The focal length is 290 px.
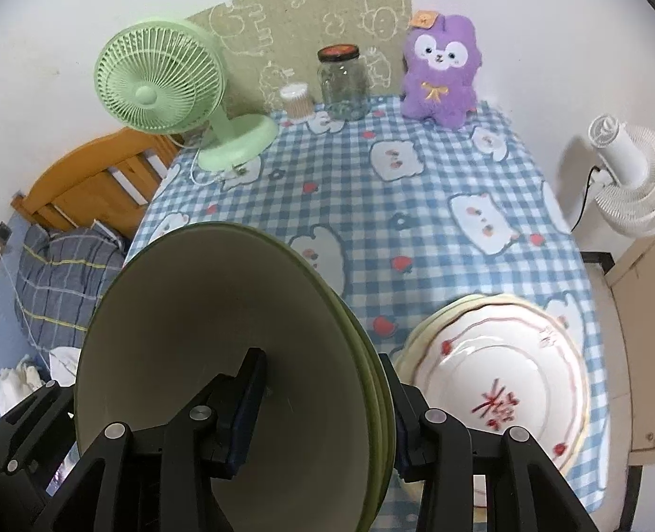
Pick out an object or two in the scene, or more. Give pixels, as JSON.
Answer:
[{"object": "white floor fan", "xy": [630, 174]}]

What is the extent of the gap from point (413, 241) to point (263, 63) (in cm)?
45.6

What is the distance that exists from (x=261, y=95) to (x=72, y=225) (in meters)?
0.95

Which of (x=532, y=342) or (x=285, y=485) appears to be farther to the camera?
(x=532, y=342)

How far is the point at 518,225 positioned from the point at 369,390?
1.204 ft

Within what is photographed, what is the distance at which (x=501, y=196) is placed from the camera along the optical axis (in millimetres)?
353

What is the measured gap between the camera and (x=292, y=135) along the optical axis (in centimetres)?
50.0

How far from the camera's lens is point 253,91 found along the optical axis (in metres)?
0.52

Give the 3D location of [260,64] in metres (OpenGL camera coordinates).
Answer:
(-0.127, 0.405, -0.469)

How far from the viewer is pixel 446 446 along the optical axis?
0.06 metres

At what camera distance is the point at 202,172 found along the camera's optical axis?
1.644ft

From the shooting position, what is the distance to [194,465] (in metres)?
0.05

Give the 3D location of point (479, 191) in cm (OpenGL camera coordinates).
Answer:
(21.5, 10.8, -36.2)

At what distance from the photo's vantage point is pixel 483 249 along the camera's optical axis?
315mm

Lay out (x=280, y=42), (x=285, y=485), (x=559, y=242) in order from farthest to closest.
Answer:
(x=280, y=42), (x=559, y=242), (x=285, y=485)

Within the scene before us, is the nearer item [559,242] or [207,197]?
[559,242]

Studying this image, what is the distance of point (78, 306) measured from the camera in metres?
0.67

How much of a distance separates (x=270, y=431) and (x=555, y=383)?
0.26 m
